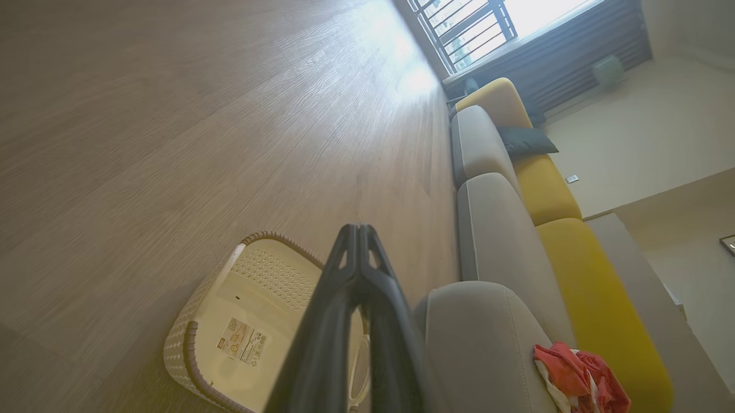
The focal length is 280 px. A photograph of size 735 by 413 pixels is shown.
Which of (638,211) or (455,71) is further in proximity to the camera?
(455,71)

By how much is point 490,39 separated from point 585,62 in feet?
3.564

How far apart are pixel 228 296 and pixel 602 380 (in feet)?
2.599

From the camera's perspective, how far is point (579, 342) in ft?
4.322

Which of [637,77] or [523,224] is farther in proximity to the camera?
[637,77]

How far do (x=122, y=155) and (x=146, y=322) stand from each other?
0.276 m

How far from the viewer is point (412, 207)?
1309mm

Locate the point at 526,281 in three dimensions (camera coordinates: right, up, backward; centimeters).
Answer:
(66.6, -34.4, -114.6)

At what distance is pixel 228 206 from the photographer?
57.9 cm

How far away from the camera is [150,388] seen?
0.372 metres

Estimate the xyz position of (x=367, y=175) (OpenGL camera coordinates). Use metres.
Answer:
(0.010, 0.091, -1.099)

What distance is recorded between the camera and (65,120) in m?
0.415

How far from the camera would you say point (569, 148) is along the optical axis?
9.158ft

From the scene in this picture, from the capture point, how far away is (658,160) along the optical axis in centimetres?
209.9

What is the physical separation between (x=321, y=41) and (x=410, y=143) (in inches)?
28.68

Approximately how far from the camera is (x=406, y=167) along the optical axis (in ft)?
4.747

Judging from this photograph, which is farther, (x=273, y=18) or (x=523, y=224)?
(x=523, y=224)

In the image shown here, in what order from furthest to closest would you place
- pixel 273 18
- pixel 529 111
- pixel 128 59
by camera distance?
pixel 529 111
pixel 273 18
pixel 128 59

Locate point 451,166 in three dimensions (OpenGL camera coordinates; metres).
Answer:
(0.666, 0.253, -2.182)

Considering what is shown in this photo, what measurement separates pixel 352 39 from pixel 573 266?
1839 mm

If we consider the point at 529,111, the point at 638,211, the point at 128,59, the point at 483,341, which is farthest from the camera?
the point at 529,111

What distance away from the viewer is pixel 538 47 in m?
3.097

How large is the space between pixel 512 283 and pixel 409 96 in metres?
1.468
